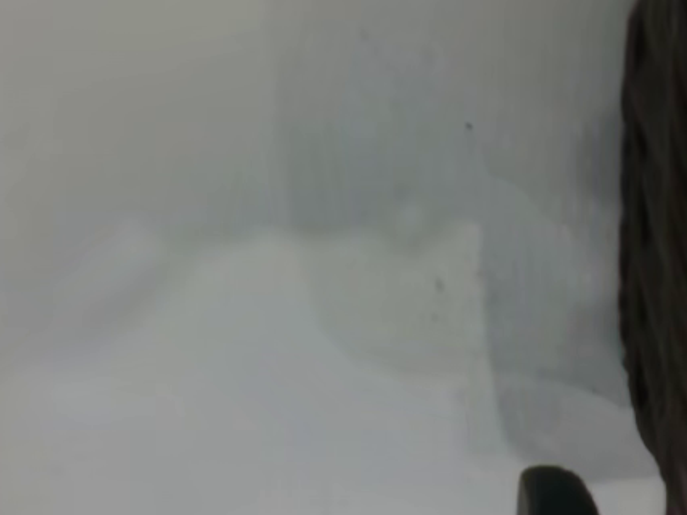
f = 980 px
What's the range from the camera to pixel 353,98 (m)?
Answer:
From the viewpoint of this photo, pixel 353,98 is 0.242m away.
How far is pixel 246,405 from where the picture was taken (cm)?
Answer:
Pixel 246,405 is at a depth of 26.4cm.
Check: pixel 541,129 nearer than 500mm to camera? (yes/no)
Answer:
Yes
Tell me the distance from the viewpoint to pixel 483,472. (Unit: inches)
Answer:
Measured from the camera, pixel 483,472 is 11.2in away.
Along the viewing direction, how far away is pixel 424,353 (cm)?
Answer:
The z-distance from the camera to pixel 424,353 is 26.7cm.
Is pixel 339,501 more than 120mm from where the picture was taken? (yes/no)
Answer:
Yes
